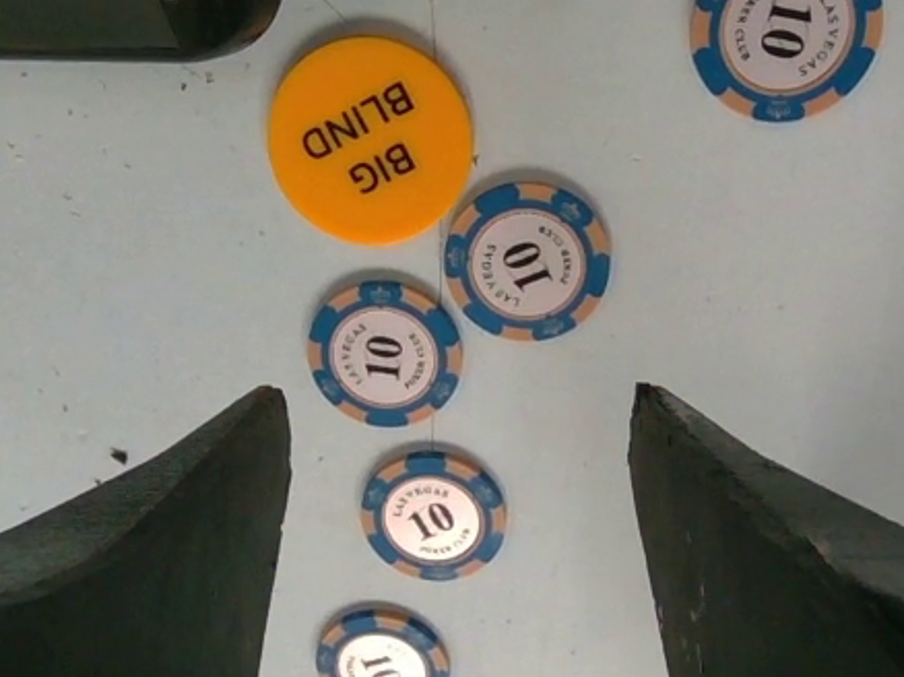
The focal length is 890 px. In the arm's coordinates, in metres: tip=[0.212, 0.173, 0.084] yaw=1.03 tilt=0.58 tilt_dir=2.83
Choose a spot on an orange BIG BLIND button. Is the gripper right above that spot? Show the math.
Orange BIG BLIND button: at (372, 122)
Going straight down, the gripper lands at: (504, 281)
Error right in the picture ≈ -0.031 m
Error up in the picture ≈ 0.038 m
Picture right, in the arm's axes = (cos(yaw), sin(yaw)) = (cos(1.03), sin(1.03)) = (0.515, 0.857)
Picture up, in the arm's axes = (-sin(yaw), cos(yaw)) = (-0.857, 0.515)
Move = error right * picture right + error up * picture up = -0.031 * (0.515, 0.857) + 0.038 * (-0.857, 0.515) = (-0.049, -0.007) m
Goal = tip + move = (0.212, 0.173) + (-0.049, -0.007) = (0.163, 0.166) m
Distance to move = sqrt((-0.049)^2 + (-0.007)^2) = 0.049 m
Lined up (within 0.02 m)? 0.049 >= 0.02, so no
